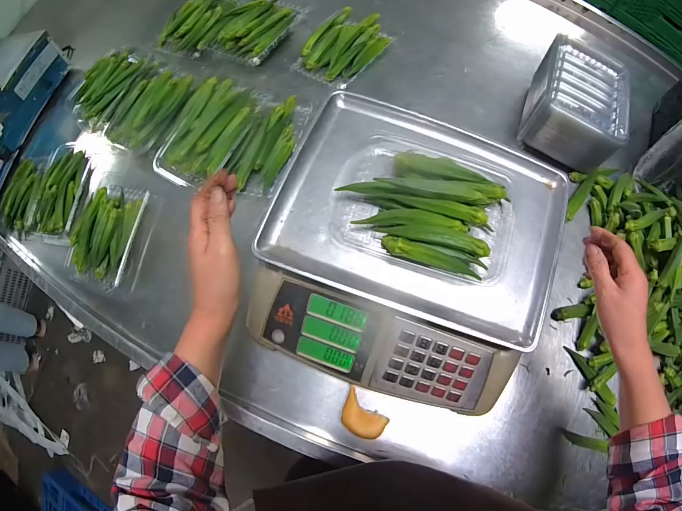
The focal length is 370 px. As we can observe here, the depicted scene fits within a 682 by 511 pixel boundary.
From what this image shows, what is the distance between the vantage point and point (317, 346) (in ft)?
1.472

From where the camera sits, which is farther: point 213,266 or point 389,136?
point 389,136

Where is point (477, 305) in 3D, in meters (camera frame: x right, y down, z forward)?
(0.148, 0.054, 0.382)

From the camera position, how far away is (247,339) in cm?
48.9

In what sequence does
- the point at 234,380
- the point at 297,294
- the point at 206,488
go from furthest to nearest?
1. the point at 234,380
2. the point at 297,294
3. the point at 206,488

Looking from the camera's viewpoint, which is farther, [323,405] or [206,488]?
[323,405]

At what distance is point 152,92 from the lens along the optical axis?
1.703 ft

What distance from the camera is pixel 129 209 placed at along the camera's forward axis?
1.745 feet

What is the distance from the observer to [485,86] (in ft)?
1.887

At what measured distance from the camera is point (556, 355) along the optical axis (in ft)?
1.481

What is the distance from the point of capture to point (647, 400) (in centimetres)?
24.4

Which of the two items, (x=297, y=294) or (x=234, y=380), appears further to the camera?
(x=234, y=380)

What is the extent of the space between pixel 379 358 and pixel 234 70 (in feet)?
1.849

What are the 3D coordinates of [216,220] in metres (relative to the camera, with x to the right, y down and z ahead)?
(-0.113, -0.032, 0.320)

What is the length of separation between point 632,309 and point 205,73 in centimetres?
76.5

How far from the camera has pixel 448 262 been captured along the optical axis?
0.370m

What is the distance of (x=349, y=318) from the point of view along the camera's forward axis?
1.410 ft

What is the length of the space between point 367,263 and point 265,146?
0.857ft

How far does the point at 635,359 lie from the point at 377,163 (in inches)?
14.05

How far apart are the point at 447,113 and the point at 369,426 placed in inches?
19.16

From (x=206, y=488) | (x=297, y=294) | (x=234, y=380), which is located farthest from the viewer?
(x=234, y=380)

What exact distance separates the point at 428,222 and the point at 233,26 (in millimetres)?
509

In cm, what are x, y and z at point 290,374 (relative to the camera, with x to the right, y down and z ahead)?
(-7.1, 15.6, 47.4)
